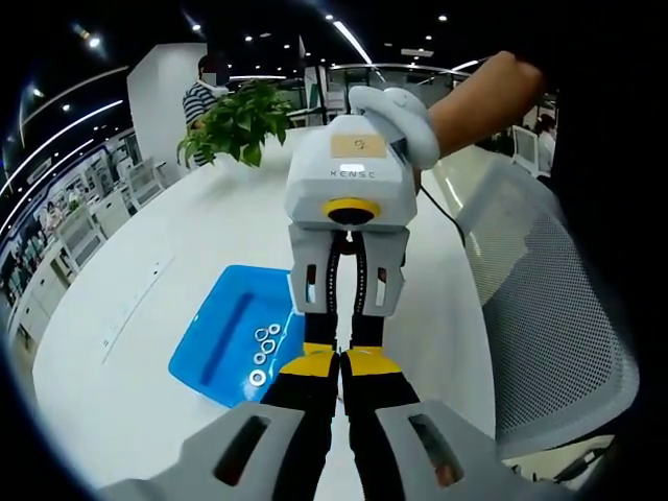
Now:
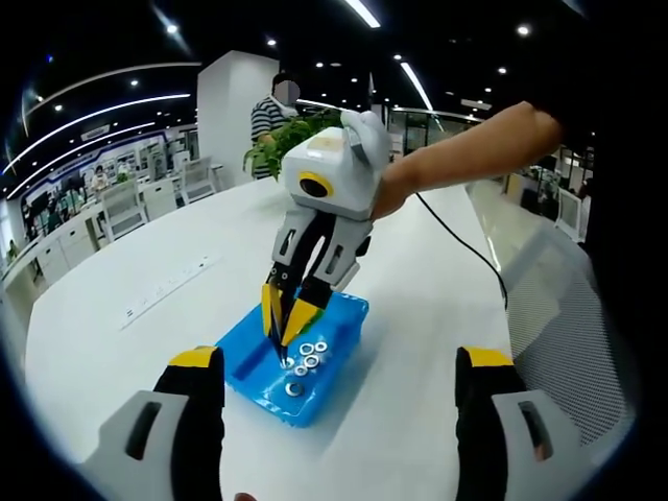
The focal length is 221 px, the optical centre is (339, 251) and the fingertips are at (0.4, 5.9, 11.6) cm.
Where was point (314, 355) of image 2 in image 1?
[270, 339]
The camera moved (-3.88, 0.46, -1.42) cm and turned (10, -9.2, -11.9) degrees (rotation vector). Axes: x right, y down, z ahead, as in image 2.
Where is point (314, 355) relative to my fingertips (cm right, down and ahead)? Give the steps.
In image 1: (270, 339)
Lens distortion: too large to triangulate
Depth ≈ 24.7 cm
Right of the camera ≈ -3.0 cm
Down from the camera ≈ 12.6 cm
From the fingertips = (right, down, depth) - fingertips = (-3.0, 12.6, 24.7) - (0.4, 5.9, 11.6) = (-3.4, 6.7, 13.1) cm
Would closing now pinch that exact spot? no
